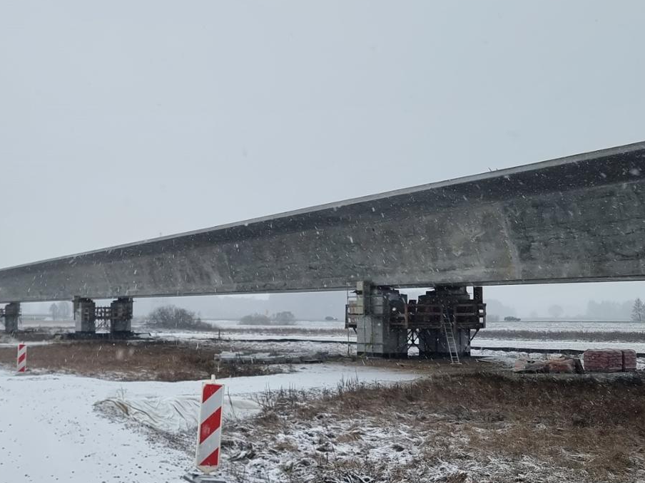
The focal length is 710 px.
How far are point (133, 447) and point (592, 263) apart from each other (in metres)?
17.3

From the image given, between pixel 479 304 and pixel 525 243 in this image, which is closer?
pixel 525 243

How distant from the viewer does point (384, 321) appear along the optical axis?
100 ft

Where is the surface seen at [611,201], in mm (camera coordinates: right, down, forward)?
(8184, -1149, 22543)

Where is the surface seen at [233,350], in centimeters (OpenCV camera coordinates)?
(-472, 574, 3715)

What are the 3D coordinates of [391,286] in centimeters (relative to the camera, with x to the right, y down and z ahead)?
(276, 193, 3103)

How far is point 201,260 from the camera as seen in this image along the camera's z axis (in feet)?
134

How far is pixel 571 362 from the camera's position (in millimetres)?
24576

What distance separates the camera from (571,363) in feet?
80.6

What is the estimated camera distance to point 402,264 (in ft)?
95.6

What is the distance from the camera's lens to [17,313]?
6397 centimetres

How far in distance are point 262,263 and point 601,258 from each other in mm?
17105

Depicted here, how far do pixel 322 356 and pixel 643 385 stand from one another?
14020mm

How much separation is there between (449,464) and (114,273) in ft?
141

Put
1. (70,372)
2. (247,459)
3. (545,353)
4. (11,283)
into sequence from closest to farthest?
1. (247,459)
2. (70,372)
3. (545,353)
4. (11,283)

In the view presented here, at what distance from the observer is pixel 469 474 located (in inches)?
356

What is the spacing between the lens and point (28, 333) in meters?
60.2

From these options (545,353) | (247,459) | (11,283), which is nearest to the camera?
(247,459)

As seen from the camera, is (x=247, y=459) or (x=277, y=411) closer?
(x=247, y=459)

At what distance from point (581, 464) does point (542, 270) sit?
51.1 ft

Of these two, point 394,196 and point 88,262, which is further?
point 88,262

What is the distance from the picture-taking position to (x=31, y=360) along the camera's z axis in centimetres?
2882

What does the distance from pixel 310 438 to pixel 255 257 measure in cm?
2556
